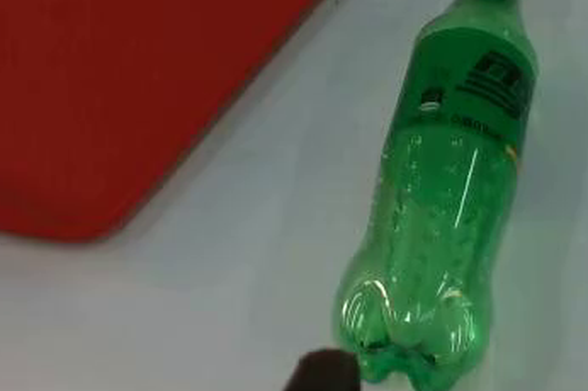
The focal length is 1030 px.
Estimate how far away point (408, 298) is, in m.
0.40
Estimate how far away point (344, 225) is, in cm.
47.9
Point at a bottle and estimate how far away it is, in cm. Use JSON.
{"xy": [413, 298], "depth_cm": 40.1}
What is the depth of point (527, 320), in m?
0.44
